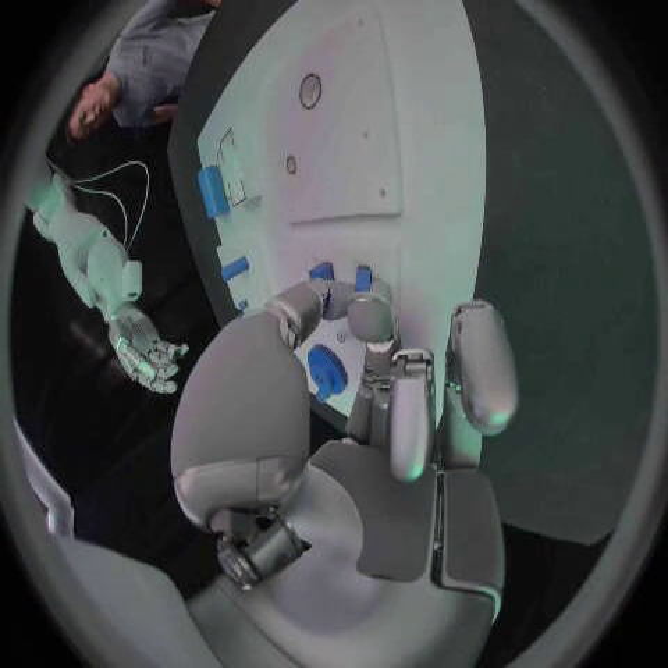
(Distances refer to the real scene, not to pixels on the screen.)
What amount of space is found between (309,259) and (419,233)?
101 mm

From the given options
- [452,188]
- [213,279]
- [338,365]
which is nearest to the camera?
[452,188]

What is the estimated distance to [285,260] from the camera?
0.193 m

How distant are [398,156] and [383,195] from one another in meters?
0.022

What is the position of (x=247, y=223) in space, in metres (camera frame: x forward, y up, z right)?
(0.208, 0.112, -0.113)

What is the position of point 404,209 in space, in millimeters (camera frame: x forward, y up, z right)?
(104, 63, 43)

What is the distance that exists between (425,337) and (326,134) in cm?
14.0

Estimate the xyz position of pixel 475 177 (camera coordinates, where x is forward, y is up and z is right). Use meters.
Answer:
(0.071, 0.068, 0.076)

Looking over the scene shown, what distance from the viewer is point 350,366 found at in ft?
0.694

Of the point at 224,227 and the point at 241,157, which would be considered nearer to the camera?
the point at 241,157

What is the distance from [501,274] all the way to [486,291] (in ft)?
0.044

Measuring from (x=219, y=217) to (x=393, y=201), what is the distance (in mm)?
282

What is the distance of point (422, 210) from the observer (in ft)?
0.322

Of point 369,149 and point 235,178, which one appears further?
point 235,178

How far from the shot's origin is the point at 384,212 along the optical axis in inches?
4.23

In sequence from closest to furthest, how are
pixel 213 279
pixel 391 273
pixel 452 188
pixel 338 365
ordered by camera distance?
pixel 452 188, pixel 391 273, pixel 338 365, pixel 213 279

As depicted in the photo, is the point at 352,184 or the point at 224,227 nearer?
the point at 352,184

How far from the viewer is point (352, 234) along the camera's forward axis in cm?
13.4

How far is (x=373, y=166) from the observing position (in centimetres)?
9.7

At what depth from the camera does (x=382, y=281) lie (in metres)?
0.133

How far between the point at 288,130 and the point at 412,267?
13.1 centimetres

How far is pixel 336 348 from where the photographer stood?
8.38 inches

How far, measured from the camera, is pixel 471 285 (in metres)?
0.099
